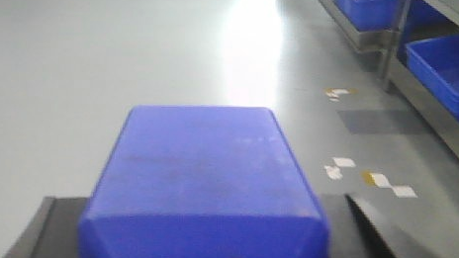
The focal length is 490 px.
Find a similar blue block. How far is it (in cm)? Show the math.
Position in the image: (204, 225)
Endpoints: (79, 227), (327, 227)
Apparent span = 327 − 79 = 248 px
Real span ≈ 4.0 cm
Depth = focal length × real span / apparent span = 490 × 4.0 / 248 = 7.9 cm
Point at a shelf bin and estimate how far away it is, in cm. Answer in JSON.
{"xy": [454, 66], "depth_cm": 201.5}
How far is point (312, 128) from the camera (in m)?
1.94
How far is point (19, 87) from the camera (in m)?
2.11
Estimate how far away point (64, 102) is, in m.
2.02
